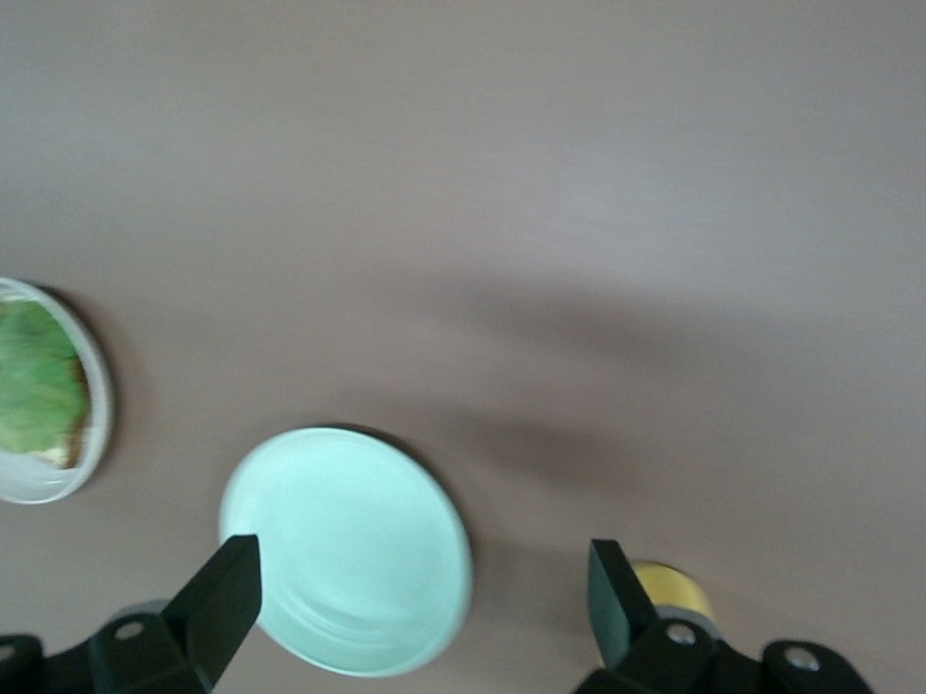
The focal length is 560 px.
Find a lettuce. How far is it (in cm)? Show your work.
Position in the image: (44, 389)
Endpoints: (44, 308), (44, 450)
Span in the image = 450 - 308 = 142 px
Real span ≈ 12.6 cm
Depth = focal length × real span / span in the image = 560 × 12.6 / 142 = 49.7 cm
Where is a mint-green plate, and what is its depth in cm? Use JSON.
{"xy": [365, 548], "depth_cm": 42.9}
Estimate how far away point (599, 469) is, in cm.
38.1
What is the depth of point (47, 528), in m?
0.522
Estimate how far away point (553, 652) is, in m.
0.411
